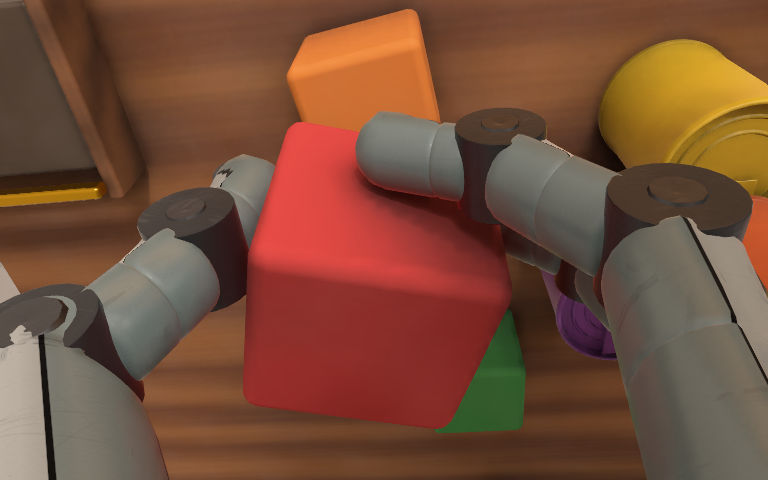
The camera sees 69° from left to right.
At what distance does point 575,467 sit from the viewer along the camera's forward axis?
1.350ft

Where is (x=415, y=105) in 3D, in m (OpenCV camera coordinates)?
(0.011, -0.049, 0.203)

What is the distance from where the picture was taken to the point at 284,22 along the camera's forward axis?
9.26 inches

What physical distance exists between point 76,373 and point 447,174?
0.065 m

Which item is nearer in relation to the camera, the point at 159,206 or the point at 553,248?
the point at 553,248

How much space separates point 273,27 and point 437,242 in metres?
0.167

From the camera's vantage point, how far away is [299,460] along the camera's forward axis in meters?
0.414

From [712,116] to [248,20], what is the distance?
18.0 cm

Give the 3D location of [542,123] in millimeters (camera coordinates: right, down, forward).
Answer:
(28, -20, 98)

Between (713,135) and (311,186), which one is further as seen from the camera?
(713,135)

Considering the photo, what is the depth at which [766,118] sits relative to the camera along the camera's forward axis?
186 mm

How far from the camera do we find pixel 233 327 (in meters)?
0.338

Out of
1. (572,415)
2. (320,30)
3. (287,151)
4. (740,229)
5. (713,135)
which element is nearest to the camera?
(740,229)

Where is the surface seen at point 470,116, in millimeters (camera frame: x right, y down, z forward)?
(16, -23, 103)

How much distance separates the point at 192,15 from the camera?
23.5 cm

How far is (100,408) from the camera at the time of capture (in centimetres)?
6.9

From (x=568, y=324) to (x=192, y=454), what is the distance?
0.305 m

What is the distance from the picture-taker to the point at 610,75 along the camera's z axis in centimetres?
24.5

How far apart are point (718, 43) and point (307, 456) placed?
0.358 m

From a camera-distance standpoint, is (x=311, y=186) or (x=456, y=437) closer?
(x=311, y=186)

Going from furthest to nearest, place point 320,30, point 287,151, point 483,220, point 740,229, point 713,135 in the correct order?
point 320,30 > point 713,135 > point 287,151 > point 483,220 > point 740,229

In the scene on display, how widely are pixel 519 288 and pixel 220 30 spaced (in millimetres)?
202

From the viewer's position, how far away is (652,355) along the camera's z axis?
0.057 m
